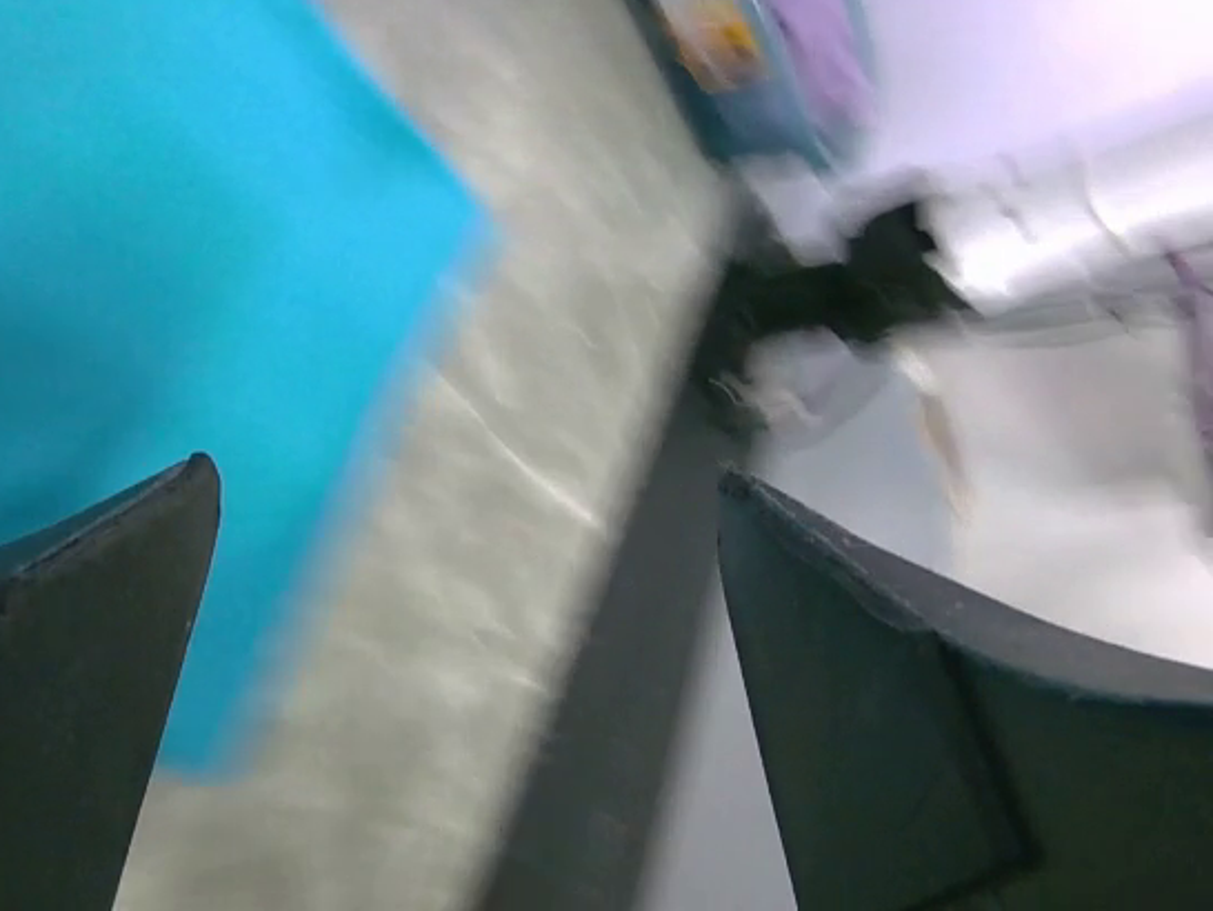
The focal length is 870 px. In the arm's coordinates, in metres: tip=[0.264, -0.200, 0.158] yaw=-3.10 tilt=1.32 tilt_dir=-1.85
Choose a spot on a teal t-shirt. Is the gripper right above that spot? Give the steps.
Teal t-shirt: at (61, 245)
Where the gripper would land: (69, 539)
Error right in the image ≈ -0.018 m
Error up in the image ≈ 0.080 m
Image right, in the arm's axes = (cos(yaw), sin(yaw)) = (cos(-3.10), sin(-3.10)) = (-0.999, -0.042)
Image up, in the arm's axes = (-sin(yaw), cos(yaw)) = (0.042, -0.999)
Move = error right · image right + error up · image up = -0.018 · (-0.999, -0.042) + 0.080 · (0.042, -0.999) = (0.021, -0.079) m
Target = tip + move = (0.264, -0.200) + (0.021, -0.079) = (0.285, -0.279) m
Length of the move = √(0.021² + (-0.079)²) = 0.082 m
Lined up (within 0.02 m)? 0.082 ≥ 0.02, so no
